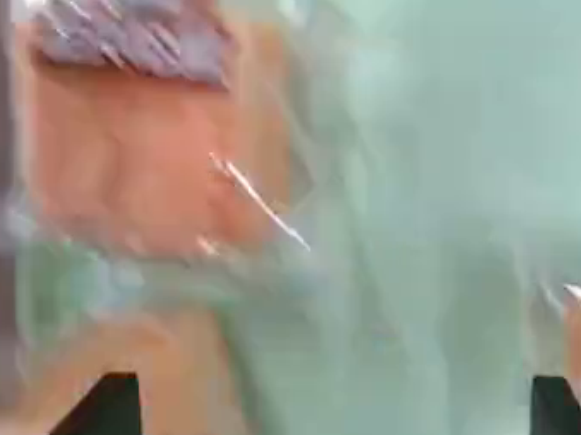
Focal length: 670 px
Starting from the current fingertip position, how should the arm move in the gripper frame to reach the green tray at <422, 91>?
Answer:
Right: 0.9 inches, up: 2.6 inches and forward: 3.4 inches
